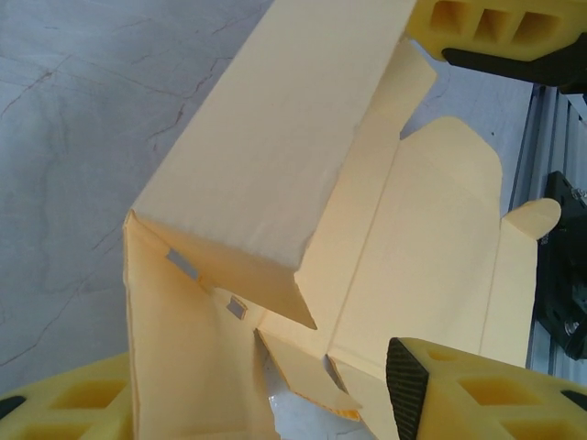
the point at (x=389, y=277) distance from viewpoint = 21.0 cm
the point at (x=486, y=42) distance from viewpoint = 10.8 cm
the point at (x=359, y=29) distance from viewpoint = 9.0 cm
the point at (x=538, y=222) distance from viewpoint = 30.2 cm
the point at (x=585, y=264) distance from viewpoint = 32.3 cm
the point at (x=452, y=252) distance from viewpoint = 24.8 cm
